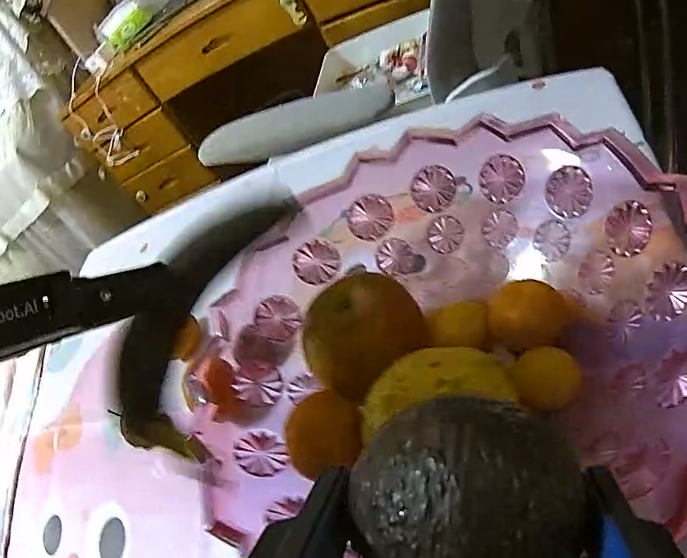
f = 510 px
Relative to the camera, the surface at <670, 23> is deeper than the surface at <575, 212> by 0.21 m.
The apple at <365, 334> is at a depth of 0.24 m.
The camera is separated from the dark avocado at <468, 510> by 0.09 m.
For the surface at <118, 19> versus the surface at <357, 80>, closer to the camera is the surface at <357, 80>.
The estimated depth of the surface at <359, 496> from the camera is 0.10 m.
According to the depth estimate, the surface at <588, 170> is 0.24 m from the camera.
